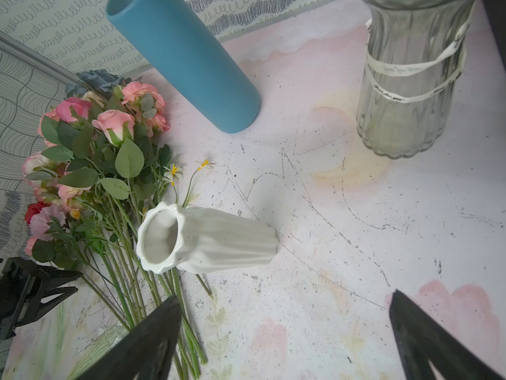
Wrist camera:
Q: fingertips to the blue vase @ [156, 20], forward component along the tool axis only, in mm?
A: Around 210 millimetres
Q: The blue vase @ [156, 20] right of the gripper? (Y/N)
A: N
